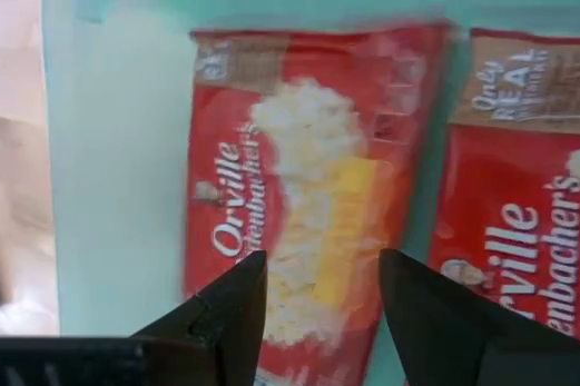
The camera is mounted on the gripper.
Query: Operator question: is the spot near (119,167) on the right of the gripper? (Y/N)
Result: N
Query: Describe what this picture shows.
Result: Two black gripper fingers reach over red Orville Redenbacher's popcorn packets lying on a pale teal surface.
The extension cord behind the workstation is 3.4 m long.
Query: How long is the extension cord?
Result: The extension cord is 3.4 m long.
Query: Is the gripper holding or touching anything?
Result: The gripper's jaws are open and don't appear to be holding anything.
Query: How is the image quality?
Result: Blurry, with visible motion blur
